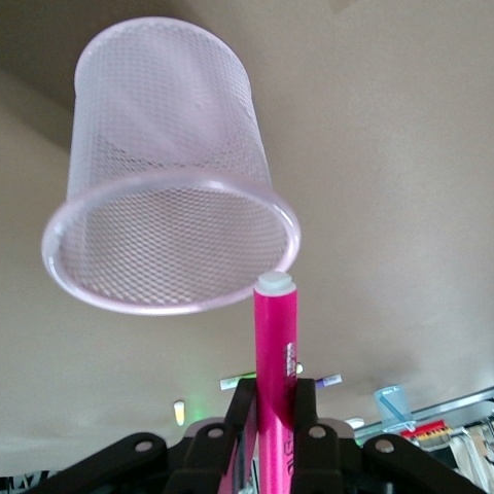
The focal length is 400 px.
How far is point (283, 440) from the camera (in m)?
0.15
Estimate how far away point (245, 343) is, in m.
0.52
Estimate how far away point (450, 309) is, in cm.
60.4
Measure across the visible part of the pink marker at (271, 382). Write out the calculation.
True size ≈ 1.4 cm
Edges: (257, 382), (295, 382)
Size in pixels = 295 - 257 = 38 px
